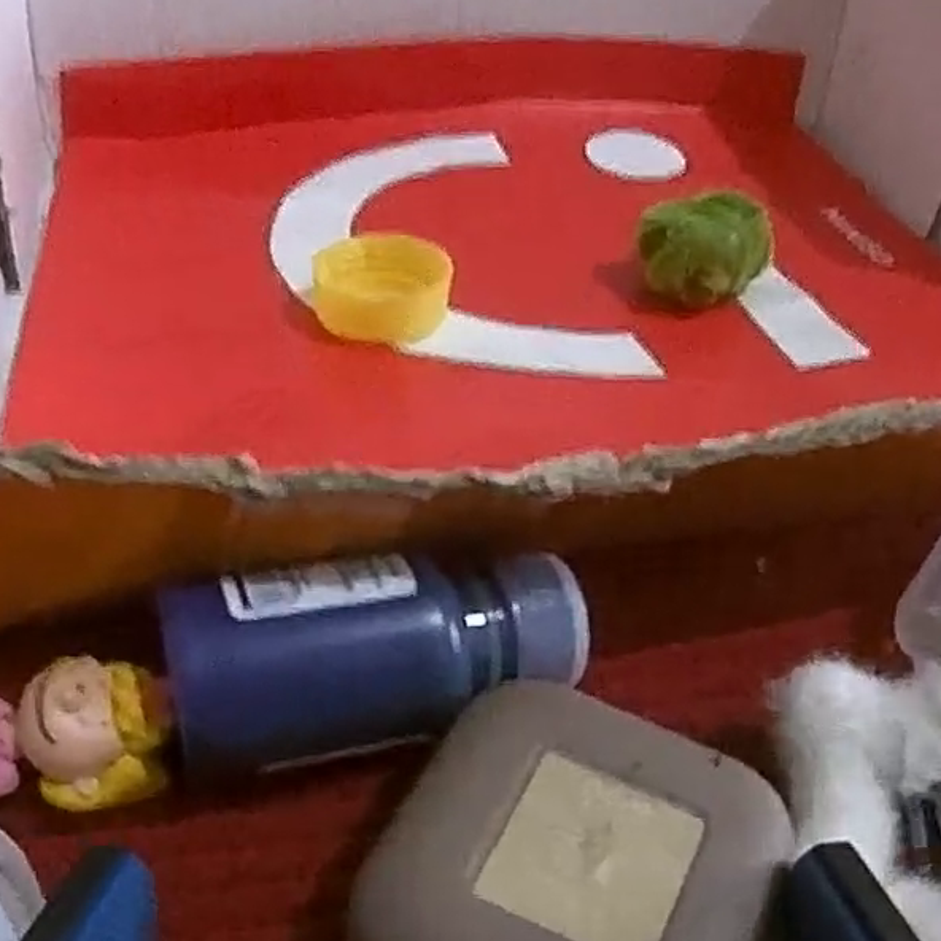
Swinging the camera right or left would put the green fuzzy ball closer to the centre of view. Which is it?
right
If the photo is rotated 180 degrees, on which side of the dark blue bottle at 369,657 does the green fuzzy ball appear, right or left?
left
